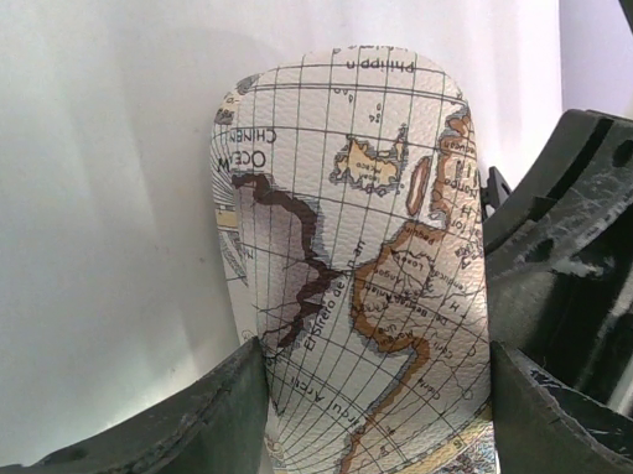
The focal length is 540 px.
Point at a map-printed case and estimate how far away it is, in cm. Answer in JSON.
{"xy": [354, 300], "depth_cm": 12.8}
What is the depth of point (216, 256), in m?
0.169
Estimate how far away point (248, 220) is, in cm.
12.7
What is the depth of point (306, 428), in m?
0.137
